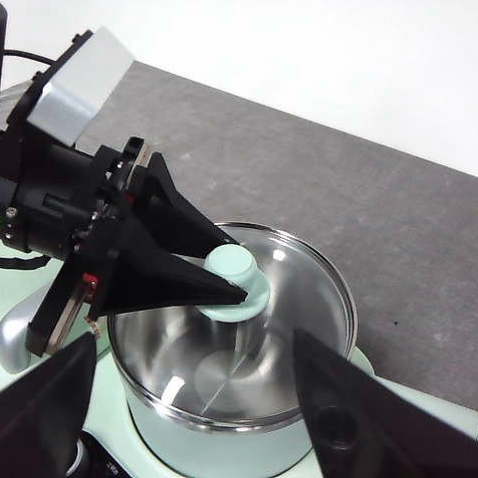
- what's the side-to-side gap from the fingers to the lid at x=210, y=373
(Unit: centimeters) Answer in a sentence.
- The lateral move that lines the hand up with the lid at x=210, y=373 is 1.1 cm right.
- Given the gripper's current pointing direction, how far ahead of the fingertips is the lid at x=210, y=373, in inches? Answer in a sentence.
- The axial distance from the jaws to the lid at x=210, y=373 is 5.7 in.
